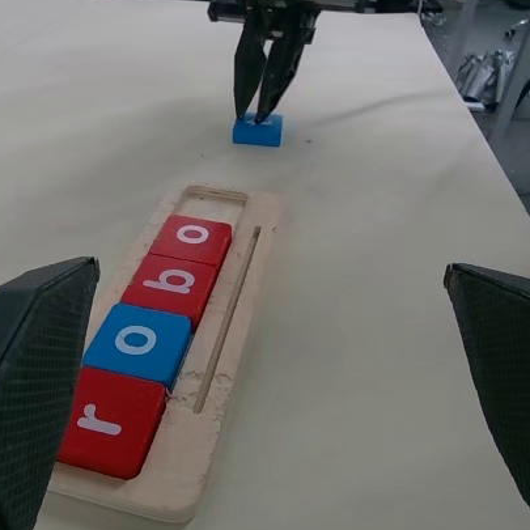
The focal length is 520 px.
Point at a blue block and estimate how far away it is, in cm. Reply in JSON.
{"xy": [139, 342], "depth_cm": 17.3}
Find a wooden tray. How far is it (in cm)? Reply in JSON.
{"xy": [165, 492], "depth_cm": 13.6}
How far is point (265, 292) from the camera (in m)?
0.218
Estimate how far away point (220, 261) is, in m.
0.215
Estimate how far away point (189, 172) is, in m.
0.301
